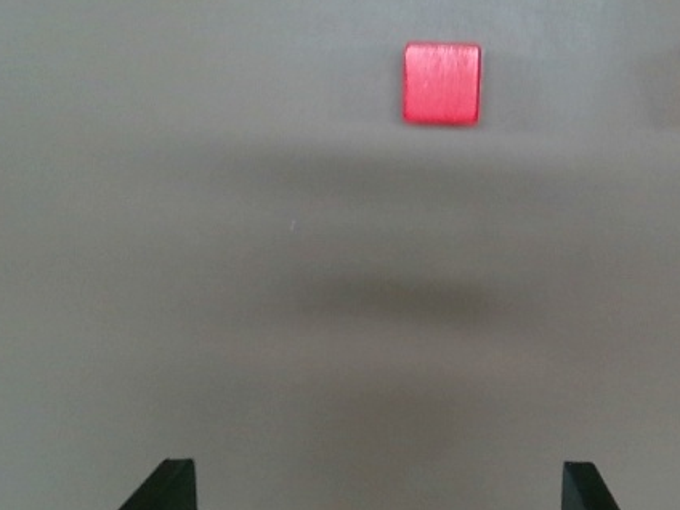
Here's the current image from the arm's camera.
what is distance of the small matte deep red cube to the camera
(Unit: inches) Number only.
15.8
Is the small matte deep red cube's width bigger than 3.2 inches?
no
